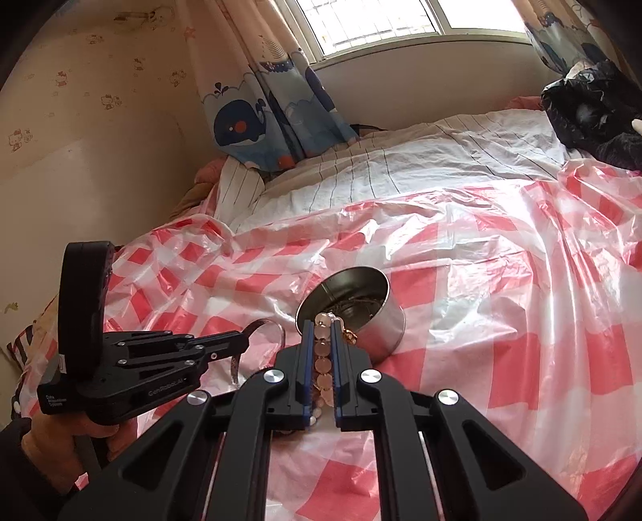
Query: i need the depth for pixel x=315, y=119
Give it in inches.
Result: About 33.9 inches from the camera.
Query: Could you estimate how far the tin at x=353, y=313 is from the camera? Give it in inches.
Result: About 10.7 inches.
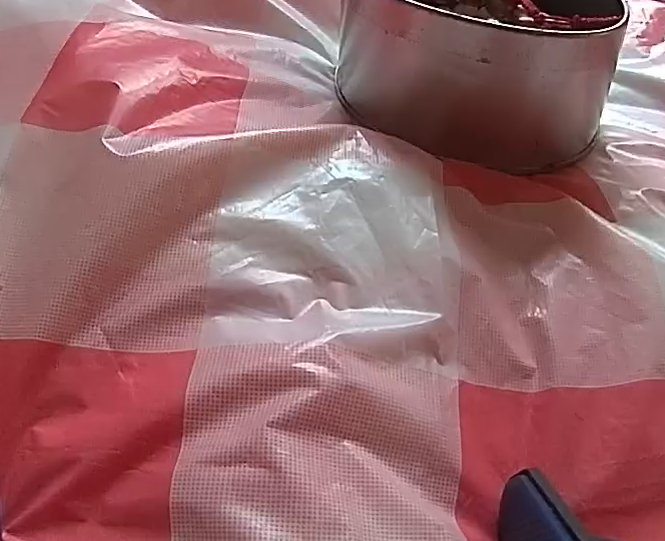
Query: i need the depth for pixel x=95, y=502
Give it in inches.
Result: About 3.9 inches from the camera.
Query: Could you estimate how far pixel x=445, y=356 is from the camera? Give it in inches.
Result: About 5.2 inches.
